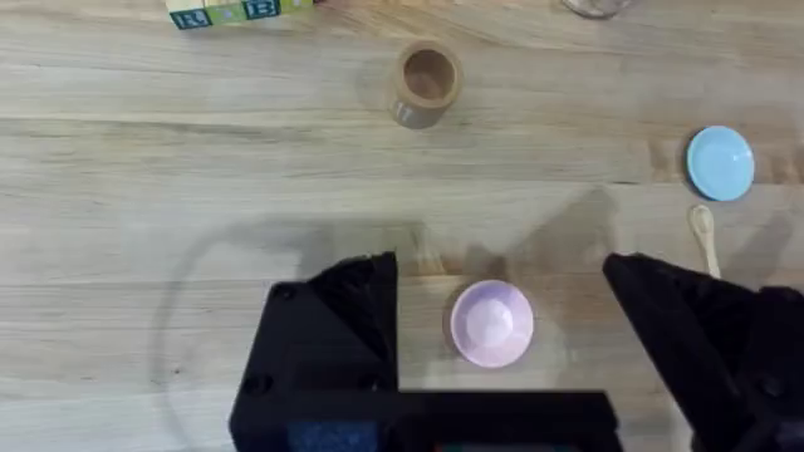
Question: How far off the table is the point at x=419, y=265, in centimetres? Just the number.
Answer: 0.0

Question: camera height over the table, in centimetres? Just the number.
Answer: 41.8

